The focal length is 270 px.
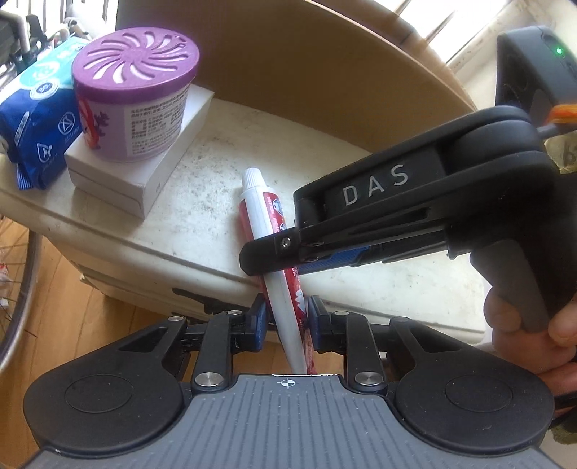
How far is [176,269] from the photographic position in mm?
135

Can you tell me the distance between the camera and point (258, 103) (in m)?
0.194

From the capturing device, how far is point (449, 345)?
0.073m

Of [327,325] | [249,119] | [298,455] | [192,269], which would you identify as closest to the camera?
[298,455]

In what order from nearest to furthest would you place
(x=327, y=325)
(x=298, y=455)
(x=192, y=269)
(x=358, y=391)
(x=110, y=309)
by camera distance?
1. (x=298, y=455)
2. (x=358, y=391)
3. (x=327, y=325)
4. (x=192, y=269)
5. (x=110, y=309)

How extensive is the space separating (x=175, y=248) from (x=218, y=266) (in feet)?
0.083

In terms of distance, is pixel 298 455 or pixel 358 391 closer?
pixel 298 455

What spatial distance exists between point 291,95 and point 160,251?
5.85 inches

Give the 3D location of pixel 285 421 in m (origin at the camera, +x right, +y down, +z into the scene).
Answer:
(-0.001, 0.039, 0.048)

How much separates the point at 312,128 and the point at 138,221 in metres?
0.160

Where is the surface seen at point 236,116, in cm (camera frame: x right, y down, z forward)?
(-4.1, -9.6, 18.9)

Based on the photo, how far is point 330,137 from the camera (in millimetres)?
223

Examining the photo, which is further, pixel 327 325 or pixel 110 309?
pixel 110 309

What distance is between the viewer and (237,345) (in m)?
0.099

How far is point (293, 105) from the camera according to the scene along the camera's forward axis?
7.76 inches

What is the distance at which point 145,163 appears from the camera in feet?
0.379

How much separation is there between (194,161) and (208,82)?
0.229 feet

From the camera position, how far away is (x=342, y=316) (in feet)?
0.345

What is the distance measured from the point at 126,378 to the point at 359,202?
0.287 ft

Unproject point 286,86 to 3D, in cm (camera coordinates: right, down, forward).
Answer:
(-0.2, -11.8, 18.0)

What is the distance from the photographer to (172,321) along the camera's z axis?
0.092m

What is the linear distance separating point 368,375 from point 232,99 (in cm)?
20.4
